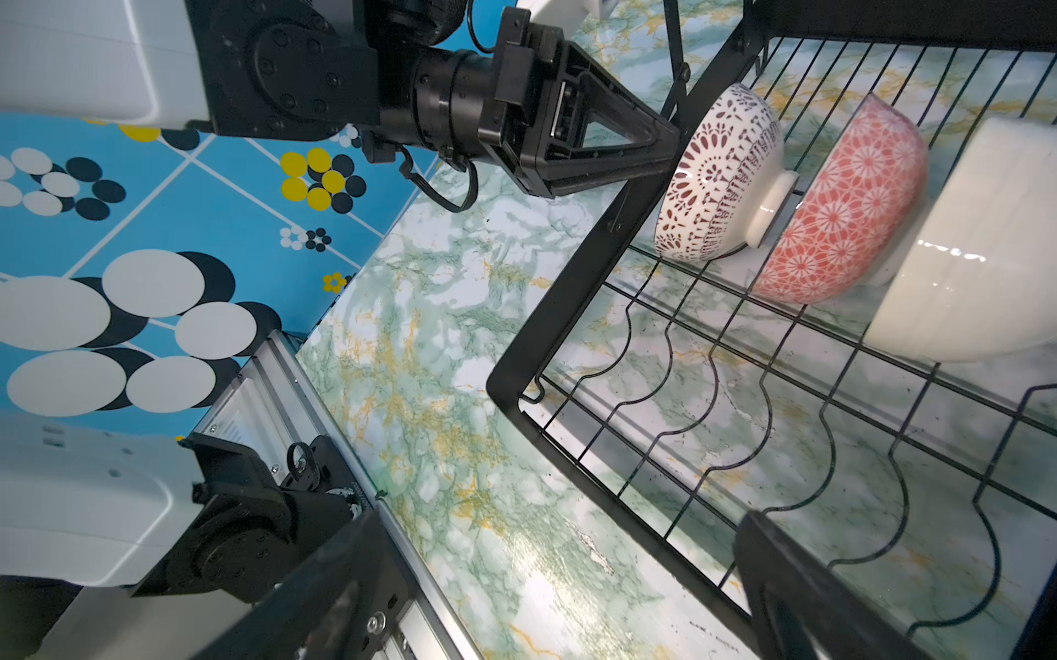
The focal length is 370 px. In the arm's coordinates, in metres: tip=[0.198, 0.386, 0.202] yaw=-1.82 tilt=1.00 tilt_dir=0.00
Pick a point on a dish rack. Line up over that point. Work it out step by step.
Dish rack: at (710, 404)
Where the gripper would land: (637, 535)
Error right in the image ≈ 0.051 m
Error up in the image ≈ 0.076 m
Image right, in the arm's axes = (cos(yaw), sin(yaw)) = (cos(-1.82), sin(-1.82)) = (-0.247, -0.969)
Image up, in the arm's axes = (-sin(yaw), cos(yaw)) = (0.969, -0.247)
Move = error right × image right + error up × image up = 0.051 × (-0.247, -0.969) + 0.076 × (0.969, -0.247) = (0.061, -0.068) m
New position = tip + move = (0.198, 0.386) + (0.061, -0.068) = (0.259, 0.318) m
Length of the move = √(0.061² + (-0.068)²) = 0.091 m
Already lined up (within 0.02 m)? 0.091 ≥ 0.02, so no
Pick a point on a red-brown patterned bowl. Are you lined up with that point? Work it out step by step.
Red-brown patterned bowl: at (867, 186)
Where the gripper would land: (637, 535)
Error right in the image ≈ 0.133 m
Error up in the image ≈ 0.137 m
Image right, in the arm's axes = (cos(yaw), sin(yaw)) = (cos(-1.82), sin(-1.82)) = (-0.247, -0.969)
Image up, in the arm's axes = (-sin(yaw), cos(yaw)) = (0.969, -0.247)
Move = error right × image right + error up × image up = 0.133 × (-0.247, -0.969) + 0.137 × (0.969, -0.247) = (0.100, -0.163) m
New position = tip + move = (0.198, 0.386) + (0.100, -0.163) = (0.298, 0.223) m
Length of the move = √(0.100² + (-0.163)²) = 0.191 m
Lined up (within 0.02 m)? 0.191 ≥ 0.02, so no
